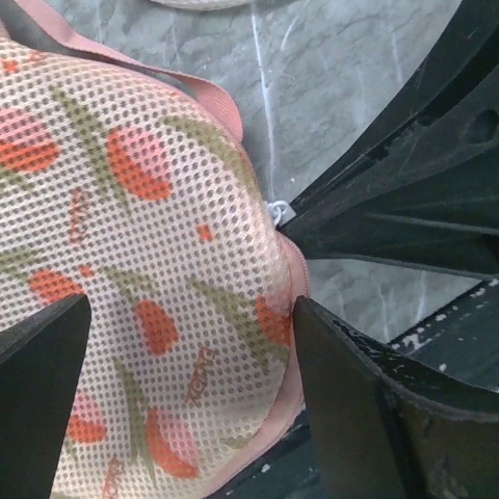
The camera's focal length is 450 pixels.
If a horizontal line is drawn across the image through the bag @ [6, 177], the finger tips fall below it.
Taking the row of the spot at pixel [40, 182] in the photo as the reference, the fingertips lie below it.
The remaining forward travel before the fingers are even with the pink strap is 9 centimetres.
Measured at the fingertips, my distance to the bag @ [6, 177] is 8 centimetres.
